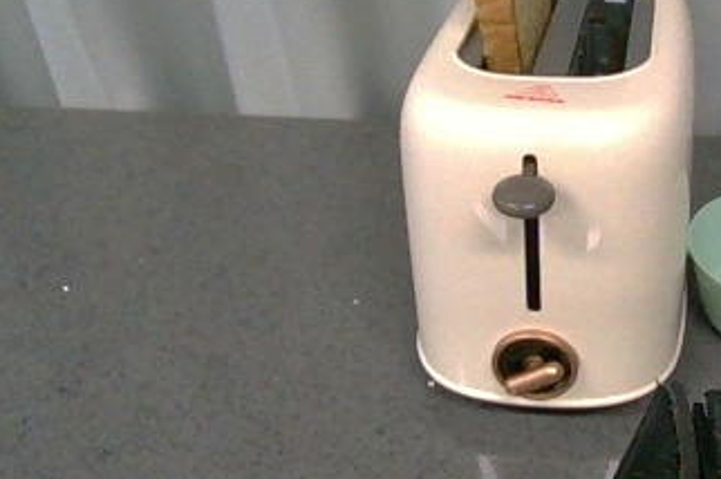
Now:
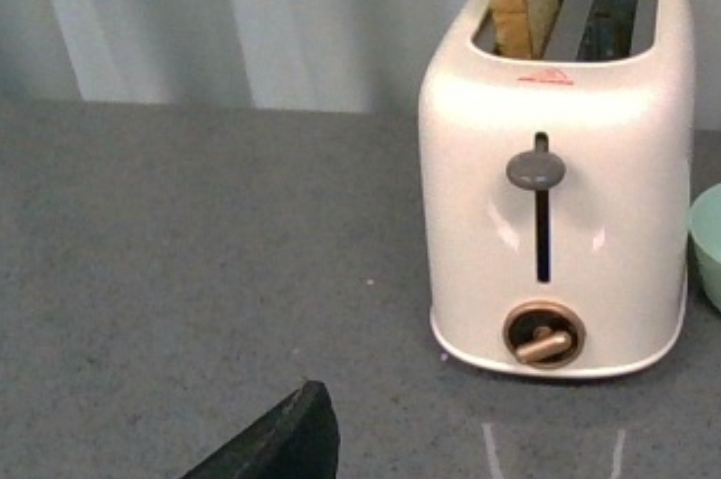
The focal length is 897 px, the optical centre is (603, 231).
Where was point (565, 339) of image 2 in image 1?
[557, 369]
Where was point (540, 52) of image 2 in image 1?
[530, 64]
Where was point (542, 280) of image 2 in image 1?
[533, 309]
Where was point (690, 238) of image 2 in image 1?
[689, 257]
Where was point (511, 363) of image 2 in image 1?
[501, 394]
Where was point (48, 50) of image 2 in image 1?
[24, 55]
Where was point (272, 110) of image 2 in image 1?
[256, 117]
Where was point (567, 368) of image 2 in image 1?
[560, 398]
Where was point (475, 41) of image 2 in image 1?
[461, 54]
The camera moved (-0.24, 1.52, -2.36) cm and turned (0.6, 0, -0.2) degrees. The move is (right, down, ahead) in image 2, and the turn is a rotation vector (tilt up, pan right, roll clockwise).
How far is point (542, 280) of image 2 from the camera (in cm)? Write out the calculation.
Match in image 1: (533, 309)
Lens distortion: small
Without the rotation = (533, 309) rotated by (-0.6, 0, 0.2) degrees = (533, 318)
Disparity in y = 318 − 280 = 38 px
Pixels from centre = 318 − 231 = 87 px
Depth = (focal length × move down − pixels from centre × move ahead) ÷ disparity = (897 × 1.52 − 87 × (-2.36)) ÷ 38 = (1363.44 − (-205.32)) ÷ 38 = 1568.76 ÷ 38 = 41.3 cm
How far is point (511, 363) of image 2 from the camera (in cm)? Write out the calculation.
Match in image 1: (501, 394)
Lens distortion: small
Without the rotation = (501, 394) rotated by (-0.6, 0, 0.2) degrees = (500, 403)
Disparity in y = 403 − 363 = 40 px
Pixels from centre = 403 − 231 = 172 px
Depth = (focal length × move down − pixels from centre × move ahead) ÷ disparity = (897 × 1.52 − 172 × (-2.36)) ÷ 40 = (1363.44 − (-405.92)) ÷ 40 = 1769.36 ÷ 40 = 44.2 cm
